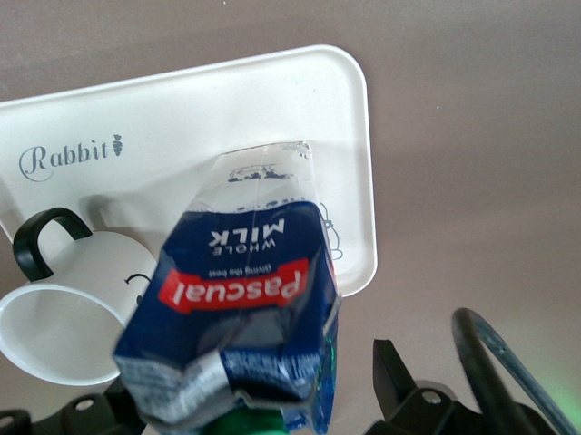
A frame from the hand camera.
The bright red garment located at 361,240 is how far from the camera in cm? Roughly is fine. Not in the image.
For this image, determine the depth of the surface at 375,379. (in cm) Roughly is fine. ~15 centimeters.
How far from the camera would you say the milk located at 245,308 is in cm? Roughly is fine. ~10 centimeters.
